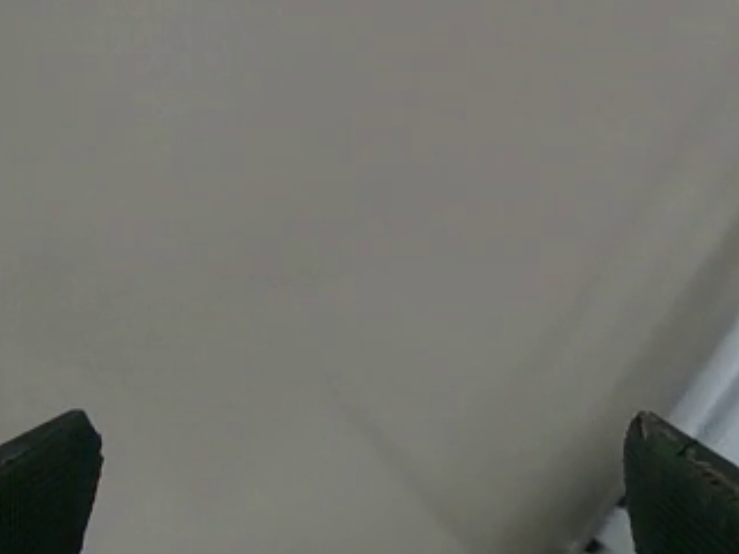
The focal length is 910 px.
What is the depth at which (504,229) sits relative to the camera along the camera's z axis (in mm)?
342

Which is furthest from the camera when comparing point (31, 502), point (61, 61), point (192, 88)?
point (192, 88)

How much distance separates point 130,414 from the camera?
0.285 meters

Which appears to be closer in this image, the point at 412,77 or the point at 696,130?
the point at 412,77

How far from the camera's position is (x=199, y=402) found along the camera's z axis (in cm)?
30.0

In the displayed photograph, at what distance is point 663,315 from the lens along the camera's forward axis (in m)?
0.438

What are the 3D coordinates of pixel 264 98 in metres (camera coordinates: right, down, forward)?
(-0.029, -0.049, 0.256)

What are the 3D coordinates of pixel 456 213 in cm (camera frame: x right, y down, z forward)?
(3.1, -2.2, 32.2)

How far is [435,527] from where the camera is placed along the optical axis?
420mm

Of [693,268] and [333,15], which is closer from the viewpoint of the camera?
[333,15]

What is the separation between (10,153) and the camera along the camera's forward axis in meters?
0.225

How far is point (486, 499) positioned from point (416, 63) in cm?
23.4

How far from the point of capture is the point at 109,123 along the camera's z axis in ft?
0.769

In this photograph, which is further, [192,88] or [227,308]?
[227,308]

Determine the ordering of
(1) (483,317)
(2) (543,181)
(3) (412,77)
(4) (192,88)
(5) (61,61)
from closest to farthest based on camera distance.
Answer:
(5) (61,61) → (4) (192,88) → (3) (412,77) → (2) (543,181) → (1) (483,317)

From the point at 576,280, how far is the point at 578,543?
0.156 meters

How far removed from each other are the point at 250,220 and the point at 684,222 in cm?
22.7

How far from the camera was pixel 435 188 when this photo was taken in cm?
31.0

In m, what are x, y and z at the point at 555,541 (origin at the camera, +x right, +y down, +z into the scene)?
(0.097, 0.138, 0.464)

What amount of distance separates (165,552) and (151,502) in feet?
0.093

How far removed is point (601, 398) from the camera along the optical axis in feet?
1.433

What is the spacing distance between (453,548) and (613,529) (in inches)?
3.19

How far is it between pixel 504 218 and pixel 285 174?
0.327 ft
